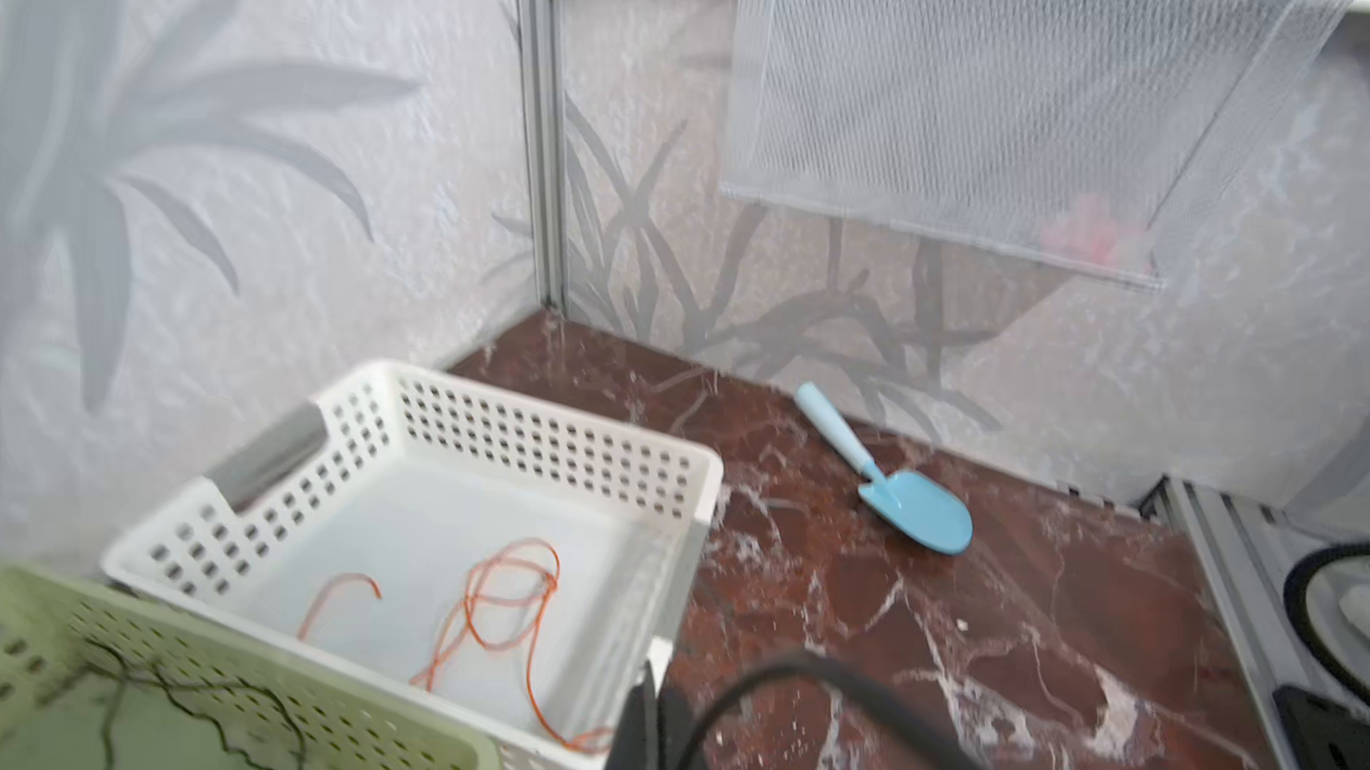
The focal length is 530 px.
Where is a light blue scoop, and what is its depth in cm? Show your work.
Pixel: (918, 508)
Edge pixels: (806, 418), (967, 546)
Apparent size = √((967 - 806)² + (546 - 418)²) = 206 px
True size ≈ 17.7 cm
Depth = focal length · true size / apparent size = 530 · 17.7 / 206 = 45.5 cm
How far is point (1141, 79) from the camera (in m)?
0.39
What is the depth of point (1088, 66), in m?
0.40
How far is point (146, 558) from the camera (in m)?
0.29
